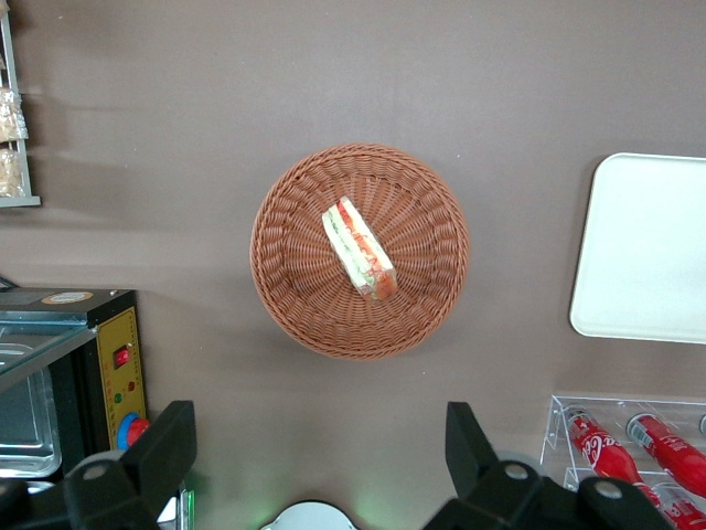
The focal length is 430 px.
Quick one: depth of the sandwich, in centimeters? No need to be exact. Tell me briefly. If it isn't there, say "missing".
Answer:
Close to 53 cm.
Locate the yellow panel with one point. If it isn't there, say "missing".
Answer:
x=115, y=364
Locate the round reddish-brown wicker basket and estimate the distance from the camera (centimeters). If it isn't there, say "missing".
Answer:
x=289, y=290, 62 cm
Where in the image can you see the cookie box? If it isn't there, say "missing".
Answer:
missing
